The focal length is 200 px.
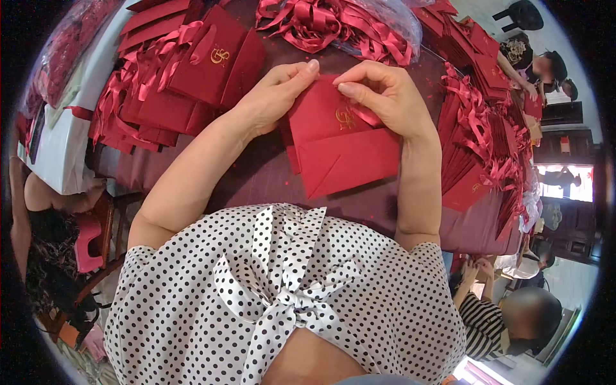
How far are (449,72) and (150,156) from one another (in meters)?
0.697

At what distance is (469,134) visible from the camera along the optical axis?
0.312m

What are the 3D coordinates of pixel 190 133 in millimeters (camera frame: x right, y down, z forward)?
(-152, -76, 215)

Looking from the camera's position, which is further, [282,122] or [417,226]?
[417,226]

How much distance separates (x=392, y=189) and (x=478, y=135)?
0.779 feet

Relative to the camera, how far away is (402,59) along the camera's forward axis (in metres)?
0.291

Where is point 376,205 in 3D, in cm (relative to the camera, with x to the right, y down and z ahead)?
(12.4, 2.5, 34.0)

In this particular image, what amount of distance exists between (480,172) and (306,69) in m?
0.383

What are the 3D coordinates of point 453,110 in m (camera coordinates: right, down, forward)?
(0.323, -0.181, 0.319)

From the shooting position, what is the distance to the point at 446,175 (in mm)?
345

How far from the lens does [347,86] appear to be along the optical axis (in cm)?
18.7

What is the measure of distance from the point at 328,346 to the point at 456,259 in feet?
3.166

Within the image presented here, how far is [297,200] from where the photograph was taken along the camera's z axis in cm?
30.2

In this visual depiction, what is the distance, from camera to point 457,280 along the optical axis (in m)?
0.685

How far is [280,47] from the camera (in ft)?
0.920

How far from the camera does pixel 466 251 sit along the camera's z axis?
44.0 centimetres

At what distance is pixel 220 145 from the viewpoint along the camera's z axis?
0.663 ft

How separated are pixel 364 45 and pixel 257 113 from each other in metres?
0.278

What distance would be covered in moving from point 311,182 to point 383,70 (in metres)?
0.153
